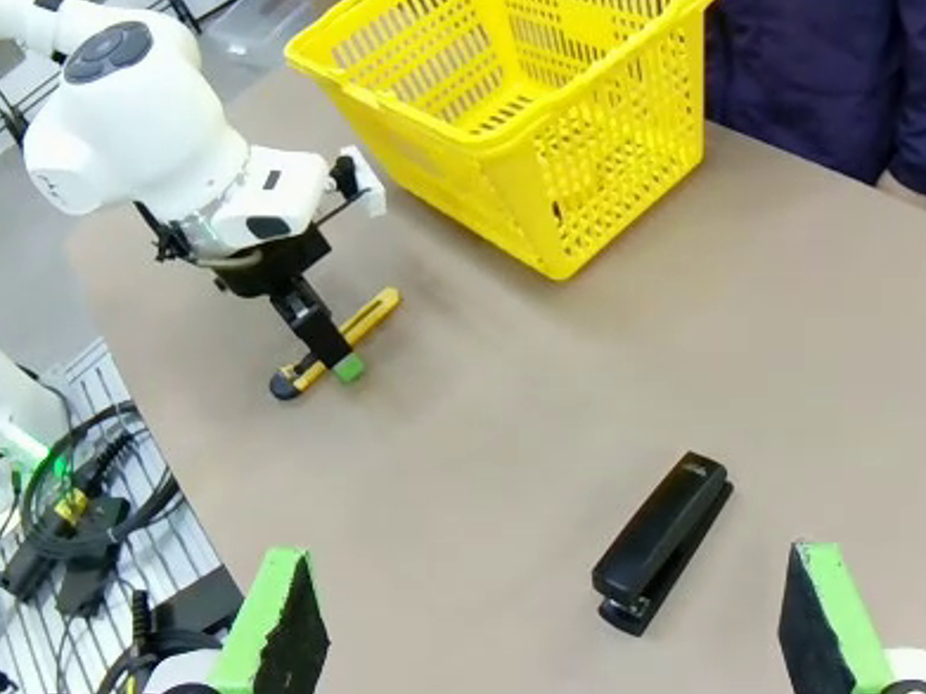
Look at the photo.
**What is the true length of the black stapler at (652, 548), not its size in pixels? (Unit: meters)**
Around 0.118 m.

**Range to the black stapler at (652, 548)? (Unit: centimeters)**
Around 50.0 cm.

